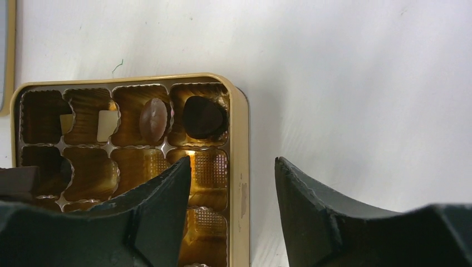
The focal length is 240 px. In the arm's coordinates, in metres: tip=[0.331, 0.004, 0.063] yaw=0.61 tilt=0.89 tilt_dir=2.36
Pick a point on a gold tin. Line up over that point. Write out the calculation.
Gold tin: pixel (71, 101)
Going straight down, the gripper lands at: (232, 161)
Error right in the picture ≈ -0.129 m
Error up in the picture ≈ 0.041 m
Picture right, in the arm's axes = (cos(yaw), sin(yaw)) = (cos(0.61), sin(0.61)) = (0.820, 0.573)
Picture up, in the arm's axes = (-sin(yaw), cos(yaw)) = (-0.573, 0.820)
Move = error right × picture right + error up × picture up = -0.129 × (0.820, 0.573) + 0.041 × (-0.573, 0.820) = (-0.129, -0.040) m
New position = tip + move = (0.331, 0.004) + (-0.129, -0.040) = (0.202, -0.036) m
Length of the move = √((-0.129)² + (-0.040)²) = 0.135 m
Already lined up (within 0.02 m)? 0.135 ≥ 0.02, so no
